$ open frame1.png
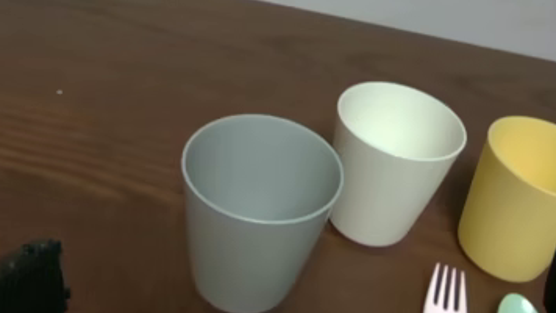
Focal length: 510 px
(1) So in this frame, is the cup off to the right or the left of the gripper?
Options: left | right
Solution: right
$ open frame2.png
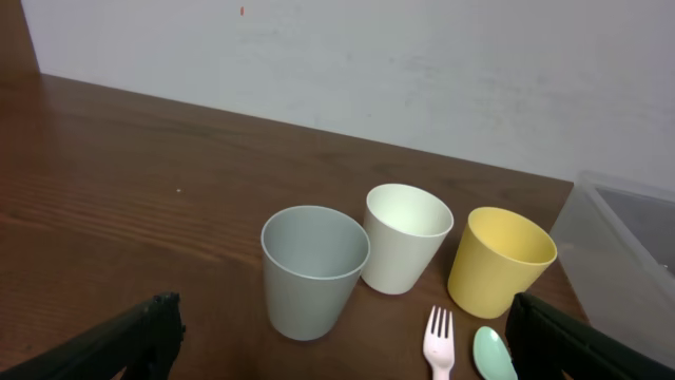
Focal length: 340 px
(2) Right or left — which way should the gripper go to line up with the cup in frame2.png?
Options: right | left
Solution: right
